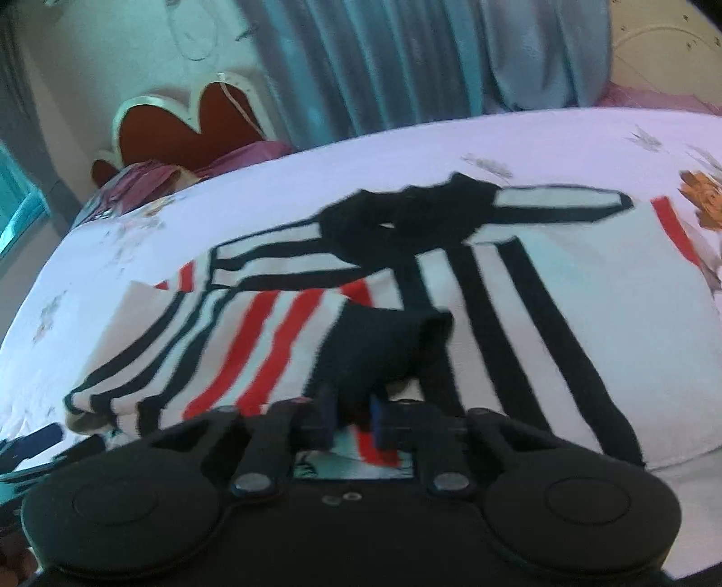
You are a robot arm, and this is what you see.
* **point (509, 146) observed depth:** 302 millimeters
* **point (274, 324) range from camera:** 217 millimeters
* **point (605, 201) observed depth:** 201 millimeters
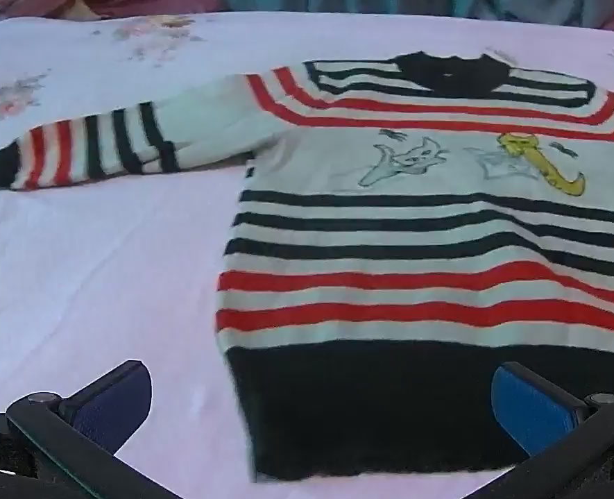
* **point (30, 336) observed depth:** 364 millimeters
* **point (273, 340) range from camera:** 355 millimeters
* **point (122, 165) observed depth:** 506 millimeters
